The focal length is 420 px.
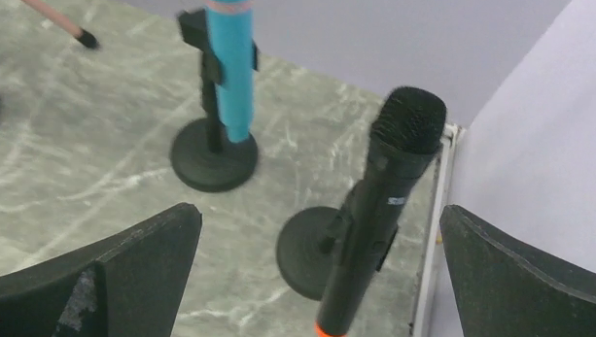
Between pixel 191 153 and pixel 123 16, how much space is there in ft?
0.910

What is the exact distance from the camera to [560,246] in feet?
1.040

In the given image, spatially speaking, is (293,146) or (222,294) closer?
(222,294)

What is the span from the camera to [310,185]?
0.562 metres

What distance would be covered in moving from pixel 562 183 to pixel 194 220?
32.5 cm

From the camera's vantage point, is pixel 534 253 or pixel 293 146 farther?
pixel 293 146

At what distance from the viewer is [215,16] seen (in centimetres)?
31.4

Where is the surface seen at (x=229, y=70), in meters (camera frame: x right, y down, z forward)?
(-0.056, -0.081, 0.353)

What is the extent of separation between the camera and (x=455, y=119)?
2.142ft

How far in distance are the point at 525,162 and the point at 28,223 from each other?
21.36 inches

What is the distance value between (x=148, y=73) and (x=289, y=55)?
0.680ft

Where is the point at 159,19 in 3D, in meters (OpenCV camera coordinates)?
(-0.214, -0.232, 0.670)

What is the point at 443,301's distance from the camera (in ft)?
1.613

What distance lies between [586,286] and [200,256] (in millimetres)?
461

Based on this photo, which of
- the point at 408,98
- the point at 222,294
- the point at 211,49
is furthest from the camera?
the point at 222,294

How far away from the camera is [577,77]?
378mm

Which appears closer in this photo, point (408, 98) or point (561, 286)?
point (561, 286)

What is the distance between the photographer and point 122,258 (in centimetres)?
10.2

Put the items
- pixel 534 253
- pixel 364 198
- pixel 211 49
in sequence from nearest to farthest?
pixel 534 253, pixel 364 198, pixel 211 49

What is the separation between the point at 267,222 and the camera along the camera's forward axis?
1.728 ft

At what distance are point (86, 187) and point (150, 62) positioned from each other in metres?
0.209

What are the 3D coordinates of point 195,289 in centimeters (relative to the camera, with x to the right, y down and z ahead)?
(-11.1, 13.4, 47.7)

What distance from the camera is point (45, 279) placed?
3.35 inches
